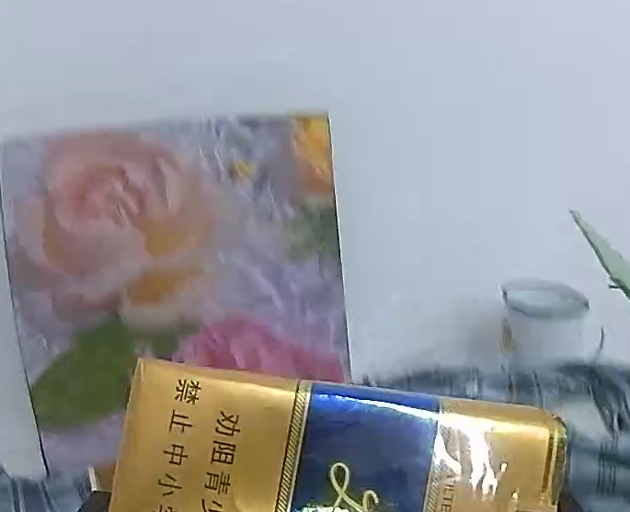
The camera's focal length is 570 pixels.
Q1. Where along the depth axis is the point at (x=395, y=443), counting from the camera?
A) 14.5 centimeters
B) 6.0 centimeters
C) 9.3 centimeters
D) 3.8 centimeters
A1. C

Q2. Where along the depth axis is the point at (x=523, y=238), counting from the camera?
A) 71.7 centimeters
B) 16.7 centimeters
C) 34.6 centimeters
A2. A

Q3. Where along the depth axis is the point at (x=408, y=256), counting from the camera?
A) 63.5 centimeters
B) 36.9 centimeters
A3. A

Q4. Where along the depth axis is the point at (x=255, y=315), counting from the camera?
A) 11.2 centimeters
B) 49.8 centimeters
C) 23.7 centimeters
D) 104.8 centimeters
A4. B

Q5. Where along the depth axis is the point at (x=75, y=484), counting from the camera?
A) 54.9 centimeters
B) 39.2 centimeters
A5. B

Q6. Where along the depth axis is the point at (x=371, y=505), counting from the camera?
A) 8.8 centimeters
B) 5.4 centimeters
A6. A

